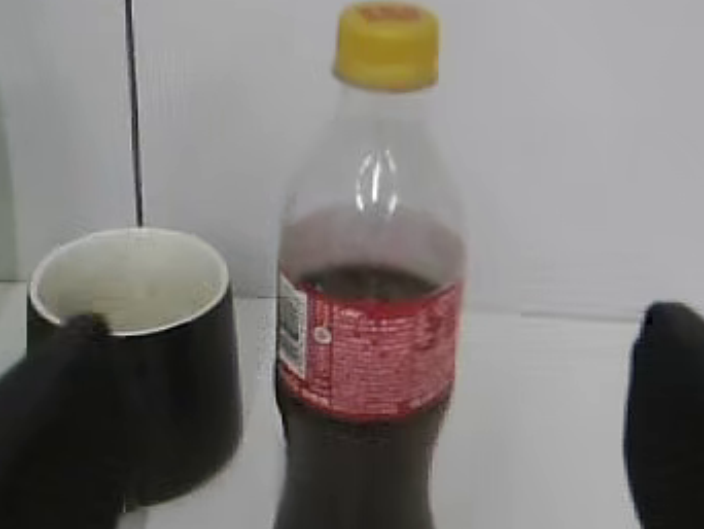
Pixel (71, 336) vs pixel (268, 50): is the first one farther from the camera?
No.
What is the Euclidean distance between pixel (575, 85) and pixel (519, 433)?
Approximately 170 mm.
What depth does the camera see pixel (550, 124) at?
Approximately 501 mm.
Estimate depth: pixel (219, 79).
Approximately 493 mm.
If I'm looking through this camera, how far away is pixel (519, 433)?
Approximately 454 mm.
